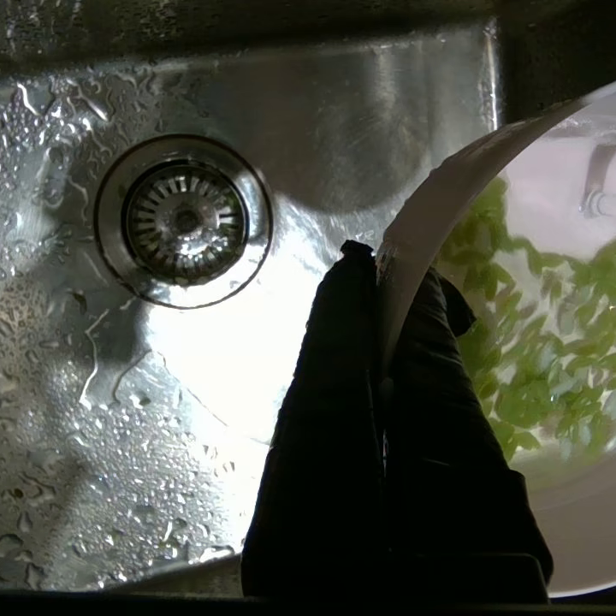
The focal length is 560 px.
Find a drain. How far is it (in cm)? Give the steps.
Location: (183, 221)
Opposite edges: (96, 222), (270, 222)
Size in pixels = 270 - 96 = 174 px
Real size ≈ 11.1 cm
Distance = focal length * real size / size in pixels = 560 * 11.1 / 174 = 35.7 cm
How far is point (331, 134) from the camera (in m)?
0.37
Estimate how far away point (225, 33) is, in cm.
33.3
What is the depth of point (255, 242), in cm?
37.8
